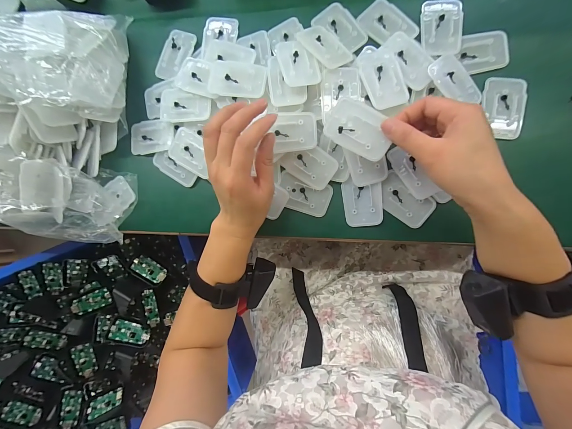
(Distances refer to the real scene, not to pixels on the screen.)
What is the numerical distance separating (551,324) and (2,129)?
61.6 cm

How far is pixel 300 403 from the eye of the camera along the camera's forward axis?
0.22 metres

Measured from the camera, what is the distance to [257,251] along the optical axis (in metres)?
0.47

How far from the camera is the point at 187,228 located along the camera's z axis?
0.34 meters

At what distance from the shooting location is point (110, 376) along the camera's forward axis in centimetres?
47.1

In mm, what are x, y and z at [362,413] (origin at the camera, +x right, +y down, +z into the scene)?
(64, 166, 209)

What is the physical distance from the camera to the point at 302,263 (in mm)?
455

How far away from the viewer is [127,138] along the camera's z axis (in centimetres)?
34.0

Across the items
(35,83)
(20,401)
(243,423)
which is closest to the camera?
(243,423)

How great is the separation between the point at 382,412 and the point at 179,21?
0.52m

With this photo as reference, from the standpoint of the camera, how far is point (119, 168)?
1.139 ft

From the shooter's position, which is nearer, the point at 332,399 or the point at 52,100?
the point at 332,399

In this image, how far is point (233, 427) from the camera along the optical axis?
0.20 m

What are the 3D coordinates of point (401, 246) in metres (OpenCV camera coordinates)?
(0.198, 0.054, 0.431)

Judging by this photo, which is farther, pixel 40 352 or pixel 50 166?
pixel 40 352

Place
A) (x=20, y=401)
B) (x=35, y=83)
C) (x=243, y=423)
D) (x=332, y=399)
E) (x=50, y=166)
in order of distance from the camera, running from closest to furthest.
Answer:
1. (x=243, y=423)
2. (x=332, y=399)
3. (x=35, y=83)
4. (x=50, y=166)
5. (x=20, y=401)

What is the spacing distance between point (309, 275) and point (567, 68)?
0.42 metres

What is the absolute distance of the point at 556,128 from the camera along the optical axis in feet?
0.93

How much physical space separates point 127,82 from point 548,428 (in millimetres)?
583

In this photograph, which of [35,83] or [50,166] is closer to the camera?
[35,83]

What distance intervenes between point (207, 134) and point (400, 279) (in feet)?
1.12

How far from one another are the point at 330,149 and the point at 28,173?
0.36 meters

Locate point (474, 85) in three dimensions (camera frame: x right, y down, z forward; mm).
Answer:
(216, -148, 288)
